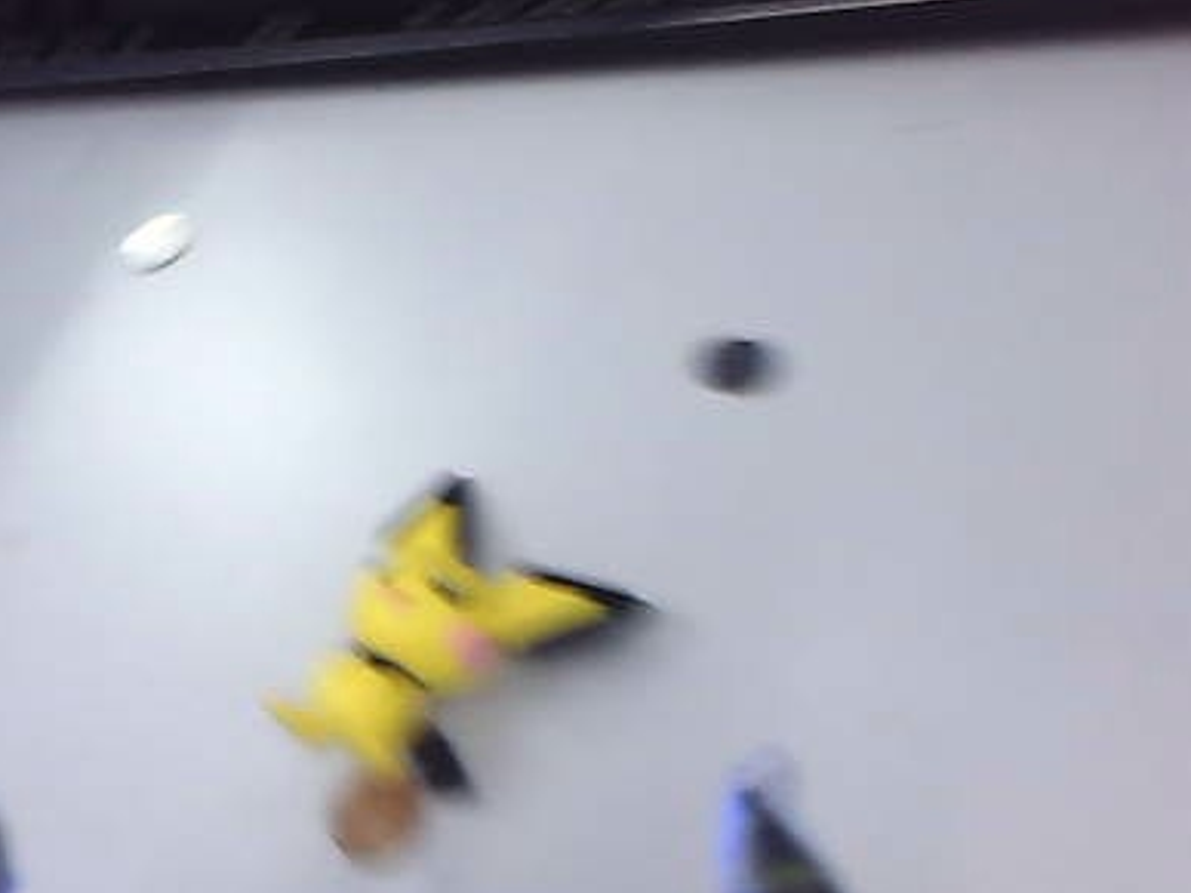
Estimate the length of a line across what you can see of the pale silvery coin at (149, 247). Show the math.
True size ≈ 2.4 cm
Edge pixels: (120, 262), (192, 226)
Size in pixels = sqrt((192 - 120)^2 + (262 - 226)^2) = 80 px
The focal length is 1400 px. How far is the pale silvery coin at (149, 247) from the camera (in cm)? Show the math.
Depth = focal length * true size / size in pixels = 1400 * 2.4 / 80 = 42.0 cm
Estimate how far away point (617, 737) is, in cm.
29.5
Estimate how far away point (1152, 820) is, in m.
0.265
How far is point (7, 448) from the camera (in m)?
0.382
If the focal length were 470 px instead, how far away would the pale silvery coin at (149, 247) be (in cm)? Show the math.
Depth = focal length * true size / size in pixels = 470 * 2.4 / 80 = 14.1 cm
